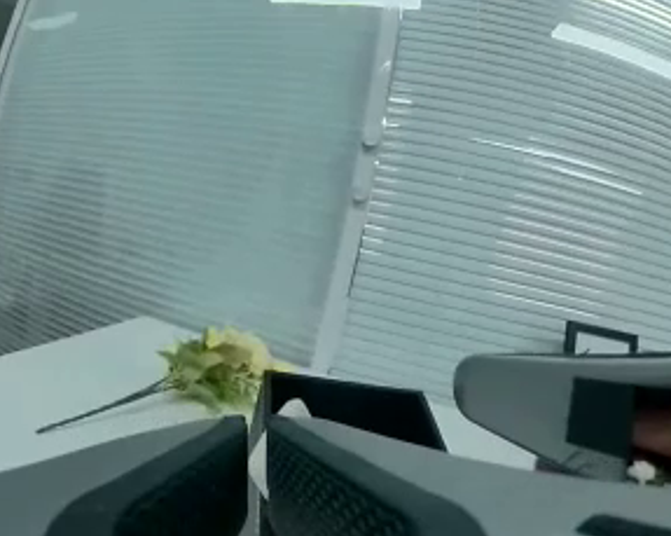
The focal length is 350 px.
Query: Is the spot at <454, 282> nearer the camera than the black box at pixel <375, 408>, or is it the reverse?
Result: The black box at pixel <375, 408>.
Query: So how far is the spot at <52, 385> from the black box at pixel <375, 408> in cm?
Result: 38.1cm.
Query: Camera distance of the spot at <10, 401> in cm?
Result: 27.9cm.
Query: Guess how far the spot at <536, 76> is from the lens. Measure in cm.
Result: 58.5cm.
